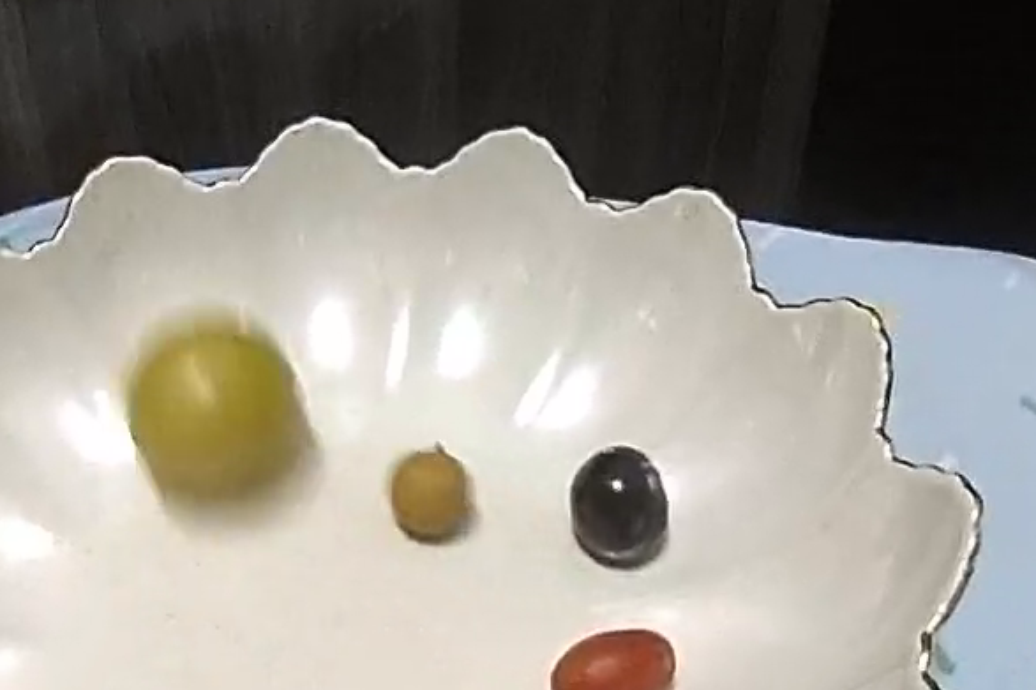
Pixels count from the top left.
Q: Scanning this photo from bottom to top, which do you reach first, the red cherry tomato at (615, 669) or the dark purple grape at (623, 507)?
A: the red cherry tomato
Q: If a cursor that belongs on the dark purple grape at (623, 507) sat on the yellow-green fruit at (219, 412) instead, which way would it be off, left or right?
A: left
Q: Seen from behind a backlit sign showing this photo, does the dark purple grape at (623, 507) appear to the right or left of the tan longan?
A: left
Q: Going straight to the yellow-green fruit at (219, 412) from the red cherry tomato at (615, 669), does the wrist move toward the image's right or left side?
A: left
Q: If I nudge the tan longan away from the red cherry tomato at (615, 669), which way does it travel in the photo, left or right?
A: left
